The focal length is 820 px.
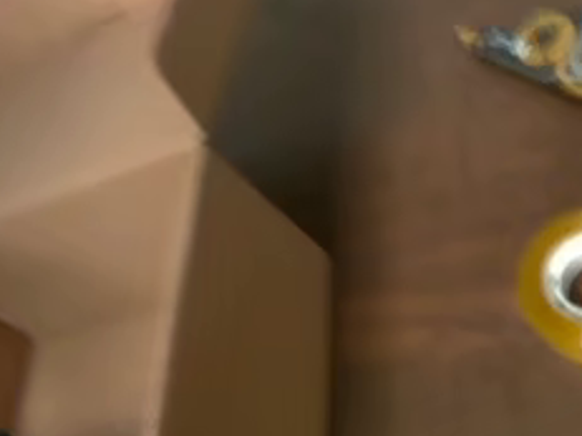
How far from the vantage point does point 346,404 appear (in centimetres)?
34.1

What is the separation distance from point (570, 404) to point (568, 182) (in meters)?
0.095

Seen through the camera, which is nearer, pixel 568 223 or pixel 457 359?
pixel 568 223

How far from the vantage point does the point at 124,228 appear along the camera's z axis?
1.211ft

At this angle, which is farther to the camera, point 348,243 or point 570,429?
point 348,243

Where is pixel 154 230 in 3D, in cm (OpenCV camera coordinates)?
(-5.7, 0.5, 36.9)

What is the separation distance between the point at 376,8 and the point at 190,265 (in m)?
0.226

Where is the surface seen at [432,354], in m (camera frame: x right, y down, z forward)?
(0.058, 0.055, 0.330)

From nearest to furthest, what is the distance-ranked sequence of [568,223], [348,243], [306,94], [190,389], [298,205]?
[190,389]
[568,223]
[348,243]
[298,205]
[306,94]

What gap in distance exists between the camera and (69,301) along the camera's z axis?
0.434 metres

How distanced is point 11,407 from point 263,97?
210 millimetres

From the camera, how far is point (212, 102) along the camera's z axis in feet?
1.070

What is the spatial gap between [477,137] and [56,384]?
251 mm

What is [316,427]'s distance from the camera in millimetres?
332

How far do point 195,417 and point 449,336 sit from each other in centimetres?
11.2

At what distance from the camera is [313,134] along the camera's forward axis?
0.430 metres

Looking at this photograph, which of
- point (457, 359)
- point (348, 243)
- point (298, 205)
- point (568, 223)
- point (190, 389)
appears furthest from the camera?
point (298, 205)

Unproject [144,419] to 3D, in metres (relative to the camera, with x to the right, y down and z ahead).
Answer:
(-0.066, 0.094, 0.400)

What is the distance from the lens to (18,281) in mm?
419

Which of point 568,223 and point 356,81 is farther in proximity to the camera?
point 356,81

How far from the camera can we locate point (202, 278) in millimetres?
293

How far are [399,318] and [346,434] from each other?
0.171 feet

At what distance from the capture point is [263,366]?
312 mm
